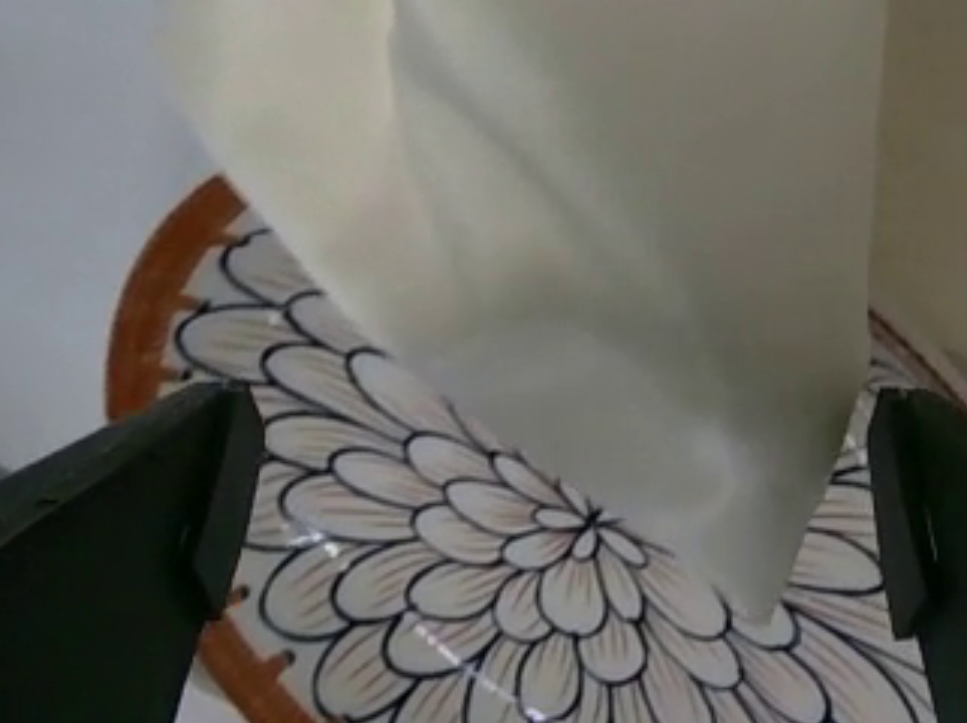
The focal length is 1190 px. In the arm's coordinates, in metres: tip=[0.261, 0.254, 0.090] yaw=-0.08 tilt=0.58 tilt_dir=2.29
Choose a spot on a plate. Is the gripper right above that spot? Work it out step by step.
Plate: pixel (519, 694)
Going straight down, the gripper lands at: (594, 374)
Gap right in the image ~ -0.047 m
Gap up in the image ~ -0.137 m
Image right, in the arm's axes = (cos(yaw), sin(yaw)) = (cos(-0.08), sin(-0.08)) = (0.997, -0.080)
Image up, in the arm's axes = (-sin(yaw), cos(yaw)) = (0.080, 0.997)
Move = gap right * image right + gap up * image up = -0.047 * (0.997, -0.080) + (-0.137) * (0.080, 0.997) = (-0.058, -0.133) m
New position = tip + move = (0.261, 0.254) + (-0.058, -0.133) = (0.203, 0.121) m
Length of the move = sqrt((-0.058)**2 + (-0.133)**2) = 0.145 m
Lined up (within 0.02 m)? 0.145 >= 0.02, so no
